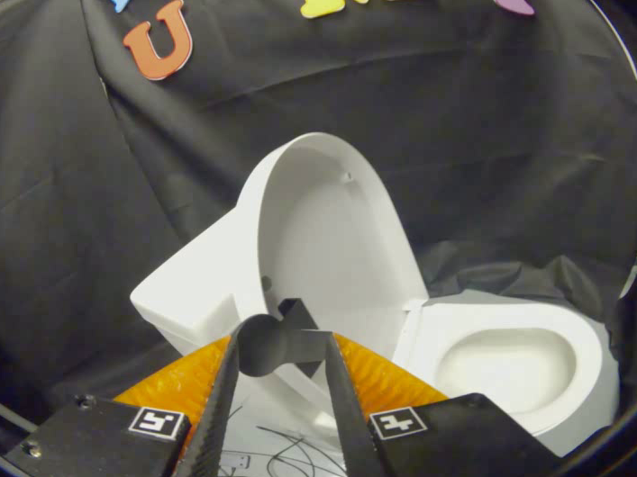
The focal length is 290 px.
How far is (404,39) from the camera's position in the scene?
0.591 m

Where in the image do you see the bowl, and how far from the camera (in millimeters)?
[505,365], 393 millimeters

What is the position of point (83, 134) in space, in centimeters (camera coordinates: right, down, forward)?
(-92.1, -46.8, 79.0)

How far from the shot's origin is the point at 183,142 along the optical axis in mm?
947

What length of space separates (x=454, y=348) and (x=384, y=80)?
0.787 metres

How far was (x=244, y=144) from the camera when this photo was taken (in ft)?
3.131

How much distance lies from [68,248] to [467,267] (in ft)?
5.327

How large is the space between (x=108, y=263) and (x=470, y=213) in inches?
56.92

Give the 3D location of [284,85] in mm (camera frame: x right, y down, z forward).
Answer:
(-94, -541, 778)

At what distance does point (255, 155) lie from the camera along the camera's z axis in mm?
979

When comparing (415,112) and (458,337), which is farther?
(415,112)

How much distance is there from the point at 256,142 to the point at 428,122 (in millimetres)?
581

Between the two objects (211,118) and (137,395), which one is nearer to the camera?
(137,395)

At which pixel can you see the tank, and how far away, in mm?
(193, 292), 231 mm

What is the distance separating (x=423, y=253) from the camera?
3.762 feet

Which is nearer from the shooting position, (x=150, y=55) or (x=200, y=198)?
(x=150, y=55)

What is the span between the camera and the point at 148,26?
637 mm

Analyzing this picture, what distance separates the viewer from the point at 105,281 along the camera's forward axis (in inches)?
38.28

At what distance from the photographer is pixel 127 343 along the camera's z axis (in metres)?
1.005
